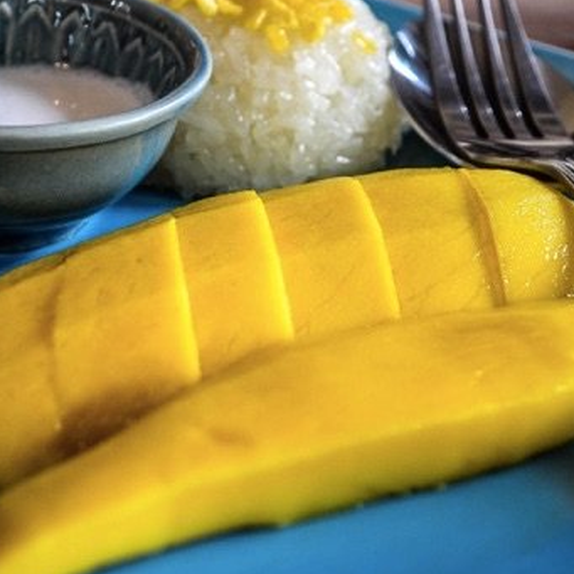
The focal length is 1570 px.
> Between the mango slice at [295, 445] and the mound of white sticky rice, which is nearer the lens? Answer in a sentence.
The mound of white sticky rice and the mango slice at [295, 445] differ in depth, and the closer of them is the mango slice.
> What's the distance from my viewpoint to the white coconut milk sauce? Give it in mm. Answer in a sentence.
Seen from the camera, the white coconut milk sauce lies at a depth of 330 millimetres.
> Compute the depth of the spot at pixel [440, 382] in camera coordinates. Give it in mm. Answer in a sentence.
The z-distance from the camera to the spot at pixel [440, 382] is 257 millimetres.
> Guess how far the spot at pixel [318, 379] is from the lens. Give it in mm. Answer in a sentence.
Relative to the camera, the spot at pixel [318, 379] sits at a depth of 256 millimetres.
> How far is the spot at pixel [281, 438] from where the picture was taken? Give it in mm. Answer in a sentence.
Relative to the camera, the spot at pixel [281, 438] sits at a depth of 246 millimetres.
> Please report the distance between the lens and the spot at pixel [118, 66]. Give it in mm. Answer in a sentence.
The distance from the camera to the spot at pixel [118, 66] is 342 millimetres.
